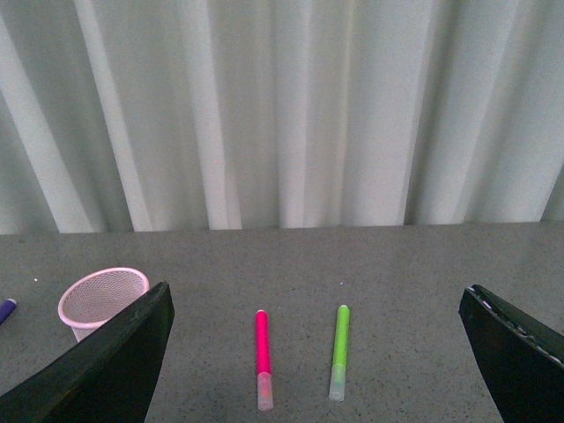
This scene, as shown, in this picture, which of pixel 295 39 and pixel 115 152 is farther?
pixel 115 152

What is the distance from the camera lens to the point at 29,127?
563 millimetres

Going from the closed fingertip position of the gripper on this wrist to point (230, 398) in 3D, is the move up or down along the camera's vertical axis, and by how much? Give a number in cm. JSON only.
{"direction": "down", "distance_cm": 17.4}

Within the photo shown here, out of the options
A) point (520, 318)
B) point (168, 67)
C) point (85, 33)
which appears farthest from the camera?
point (168, 67)

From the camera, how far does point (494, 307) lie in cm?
8.5

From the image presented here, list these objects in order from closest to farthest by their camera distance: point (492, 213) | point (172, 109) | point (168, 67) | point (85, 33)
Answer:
point (85, 33) → point (168, 67) → point (172, 109) → point (492, 213)

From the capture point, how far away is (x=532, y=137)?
0.610m

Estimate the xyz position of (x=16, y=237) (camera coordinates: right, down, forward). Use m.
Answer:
(-0.502, 0.041, 0.657)

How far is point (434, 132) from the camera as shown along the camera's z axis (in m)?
0.622

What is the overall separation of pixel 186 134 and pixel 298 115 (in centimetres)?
21.2

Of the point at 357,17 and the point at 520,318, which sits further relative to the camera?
the point at 357,17

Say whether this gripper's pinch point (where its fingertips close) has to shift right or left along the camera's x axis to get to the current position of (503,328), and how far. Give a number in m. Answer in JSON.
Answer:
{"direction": "right", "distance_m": 0.044}

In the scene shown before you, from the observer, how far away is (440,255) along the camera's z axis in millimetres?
600

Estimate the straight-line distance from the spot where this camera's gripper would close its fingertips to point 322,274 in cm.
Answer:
46.5

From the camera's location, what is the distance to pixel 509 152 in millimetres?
642

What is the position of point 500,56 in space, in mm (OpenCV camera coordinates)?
(324, -236, 514)

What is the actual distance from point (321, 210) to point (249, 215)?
0.460ft

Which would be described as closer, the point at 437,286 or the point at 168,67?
the point at 437,286

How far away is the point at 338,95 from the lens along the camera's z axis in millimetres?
582

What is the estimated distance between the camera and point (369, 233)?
26.14 inches

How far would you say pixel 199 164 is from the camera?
65.4 centimetres

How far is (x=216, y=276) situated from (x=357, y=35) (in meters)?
0.432

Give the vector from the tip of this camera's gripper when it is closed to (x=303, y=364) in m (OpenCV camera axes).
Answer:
(0.018, 0.153, 0.312)

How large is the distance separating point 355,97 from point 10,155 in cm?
61.2

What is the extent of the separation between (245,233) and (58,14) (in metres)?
0.457

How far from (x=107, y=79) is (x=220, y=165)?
0.687ft

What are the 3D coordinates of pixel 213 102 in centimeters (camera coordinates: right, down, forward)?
(-10.5, -17.5, 54.0)
